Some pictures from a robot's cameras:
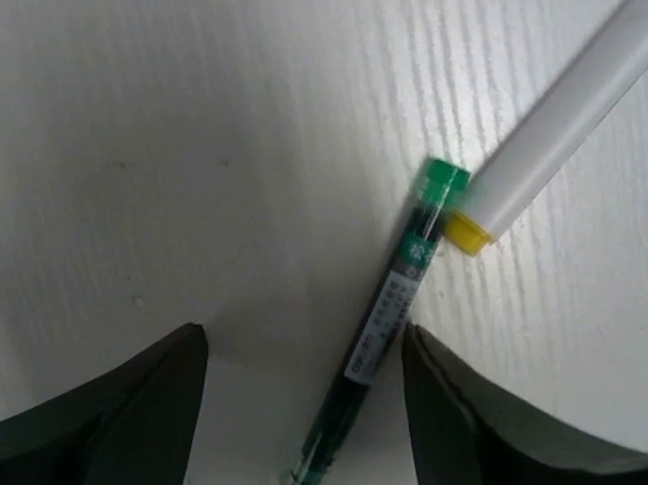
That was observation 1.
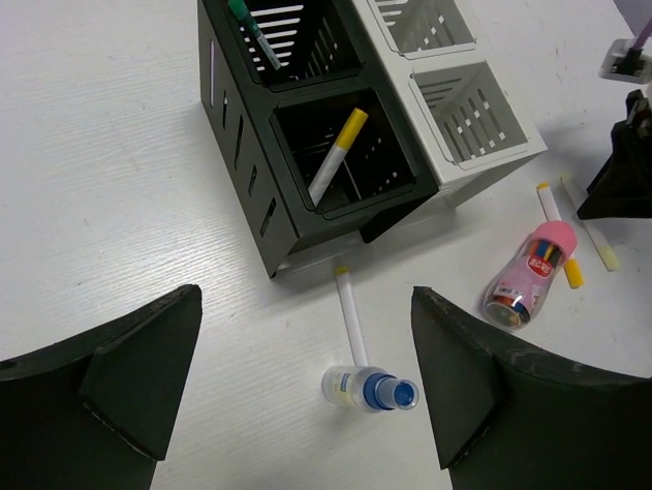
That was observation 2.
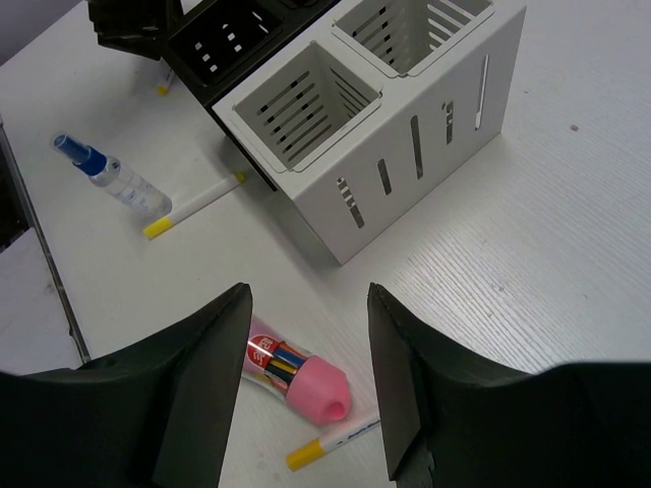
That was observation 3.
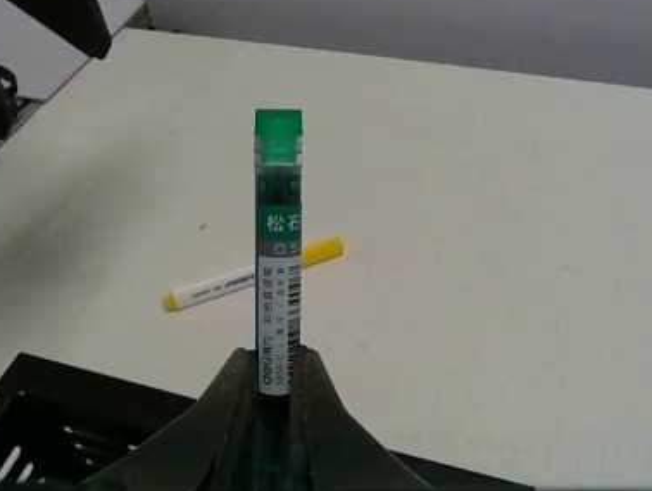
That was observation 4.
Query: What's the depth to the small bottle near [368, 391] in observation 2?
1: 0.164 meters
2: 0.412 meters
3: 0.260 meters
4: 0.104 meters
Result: 3
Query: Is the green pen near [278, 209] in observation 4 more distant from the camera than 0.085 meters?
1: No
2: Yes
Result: 2
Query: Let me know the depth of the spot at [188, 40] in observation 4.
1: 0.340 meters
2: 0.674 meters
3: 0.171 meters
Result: 2
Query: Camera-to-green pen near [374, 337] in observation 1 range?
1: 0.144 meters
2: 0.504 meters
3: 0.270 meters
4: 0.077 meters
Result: 1
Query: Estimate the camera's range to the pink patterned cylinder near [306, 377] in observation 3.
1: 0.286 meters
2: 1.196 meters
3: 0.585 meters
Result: 1
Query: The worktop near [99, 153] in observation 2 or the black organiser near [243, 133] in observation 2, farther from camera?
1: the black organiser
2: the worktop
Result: 2
